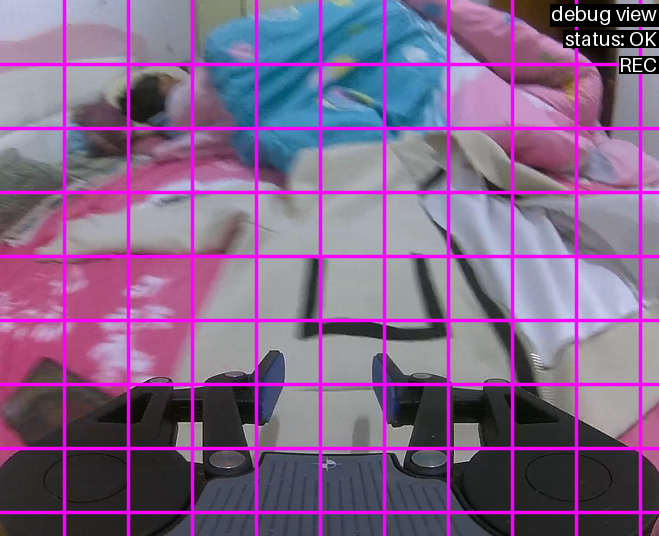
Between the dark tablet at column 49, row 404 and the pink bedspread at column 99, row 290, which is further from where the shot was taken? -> the pink bedspread
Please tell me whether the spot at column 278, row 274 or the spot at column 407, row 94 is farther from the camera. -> the spot at column 407, row 94
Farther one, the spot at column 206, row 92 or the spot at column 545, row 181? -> the spot at column 206, row 92
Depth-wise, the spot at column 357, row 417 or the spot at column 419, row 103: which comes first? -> the spot at column 357, row 417
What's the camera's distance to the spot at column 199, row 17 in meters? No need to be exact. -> 1.72 m
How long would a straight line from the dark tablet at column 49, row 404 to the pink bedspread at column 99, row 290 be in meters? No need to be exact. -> 0.17 m
